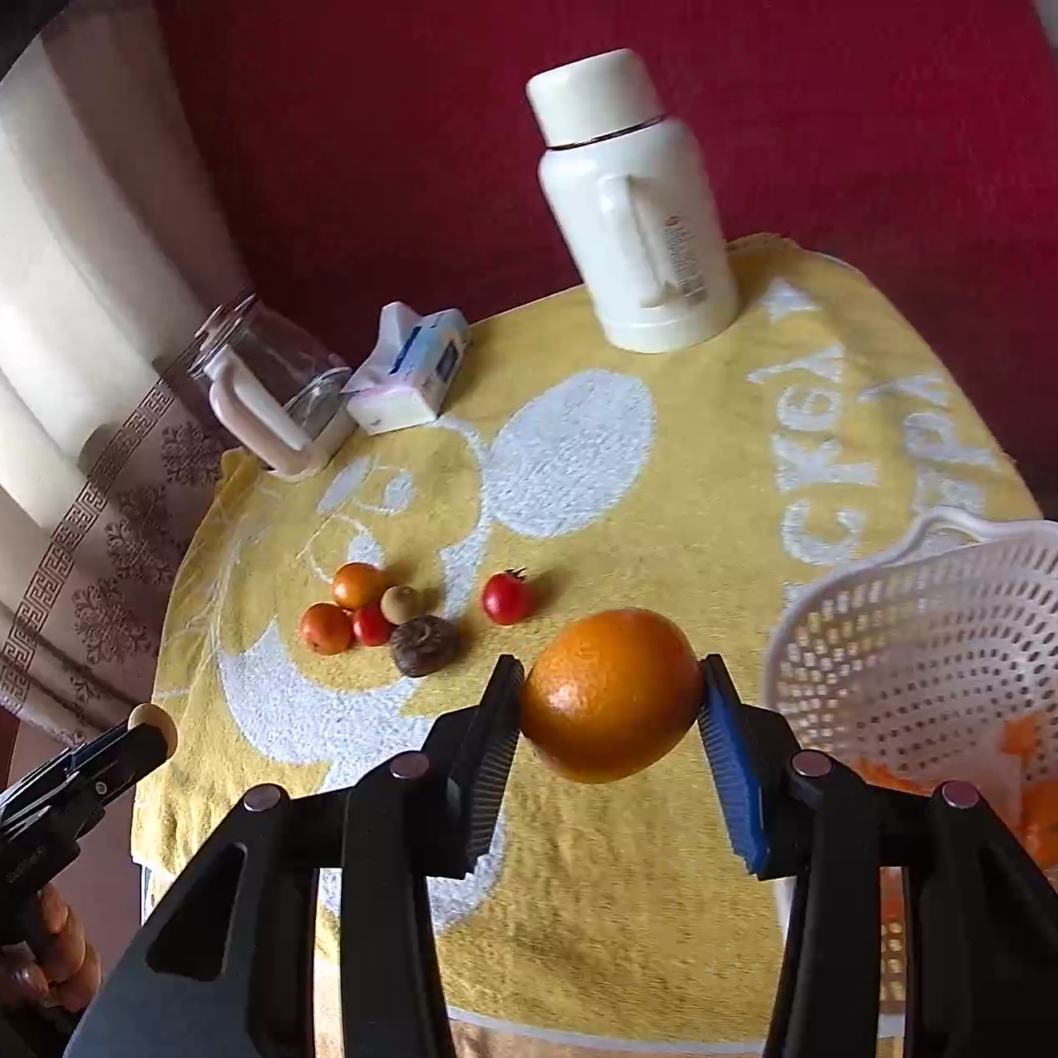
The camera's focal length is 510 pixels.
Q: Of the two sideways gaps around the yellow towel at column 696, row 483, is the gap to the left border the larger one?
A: yes
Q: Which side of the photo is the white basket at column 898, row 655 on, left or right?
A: right
